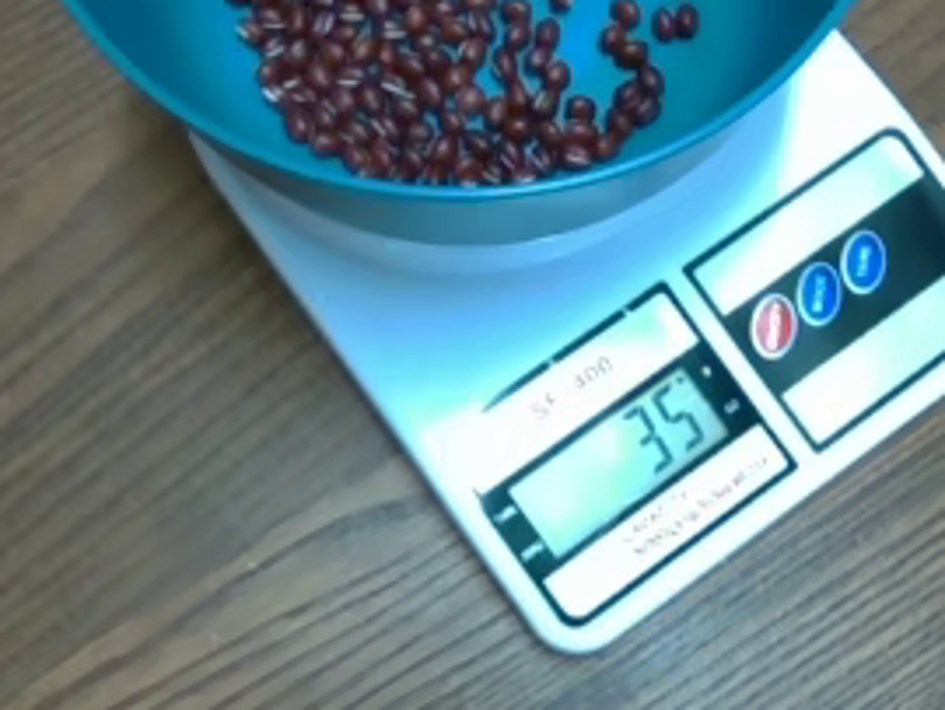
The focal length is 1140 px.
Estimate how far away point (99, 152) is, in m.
0.303
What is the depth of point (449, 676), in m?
0.277
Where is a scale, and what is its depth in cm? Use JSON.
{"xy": [635, 379], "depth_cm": 27.2}
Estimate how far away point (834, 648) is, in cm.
28.1
